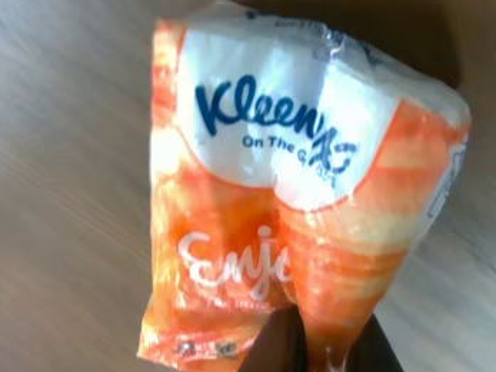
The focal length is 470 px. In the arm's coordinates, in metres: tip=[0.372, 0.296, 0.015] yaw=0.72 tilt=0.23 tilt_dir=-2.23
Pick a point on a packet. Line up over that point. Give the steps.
Packet: at (269, 76)
Spot straight below the gripper: (333, 275)
Gap right in the picture ≈ -0.006 m
Gap up in the picture ≈ 0.055 m
Picture right, in the arm's axes = (cos(yaw), sin(yaw)) = (cos(0.72), sin(0.72)) = (0.752, 0.659)
Picture up, in the arm's axes = (-sin(yaw), cos(yaw)) = (-0.659, 0.752)
Move = gap right × picture right + gap up × picture up = -0.006 × (0.752, 0.659) + 0.055 × (-0.659, 0.752) = (-0.041, 0.037) m
New position = tip + move = (0.372, 0.296) + (-0.041, 0.037) = (0.331, 0.333) m
Length of the move = √((-0.041)² + 0.037²) = 0.055 m
Lined up before the move (within 0.02 m)? 0.055 ≥ 0.02, so no
